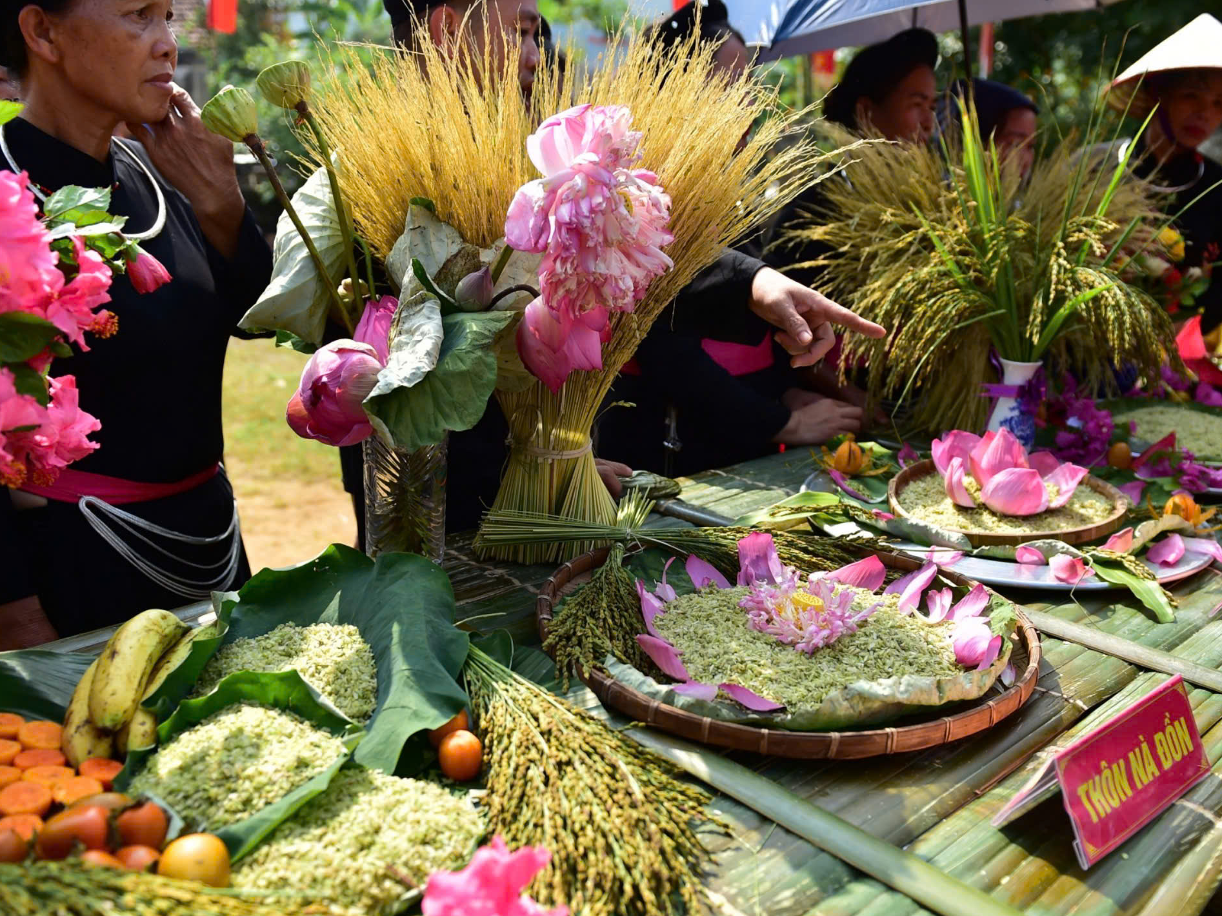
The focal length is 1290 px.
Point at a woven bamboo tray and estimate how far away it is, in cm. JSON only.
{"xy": [802, 742], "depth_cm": 134.4}
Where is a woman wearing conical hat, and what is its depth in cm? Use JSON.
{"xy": [1177, 133], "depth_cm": 305.1}
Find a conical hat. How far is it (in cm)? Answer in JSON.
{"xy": [1205, 55], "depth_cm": 285.0}
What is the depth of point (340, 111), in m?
1.576
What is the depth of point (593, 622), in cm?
153.2
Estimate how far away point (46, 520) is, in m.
1.828
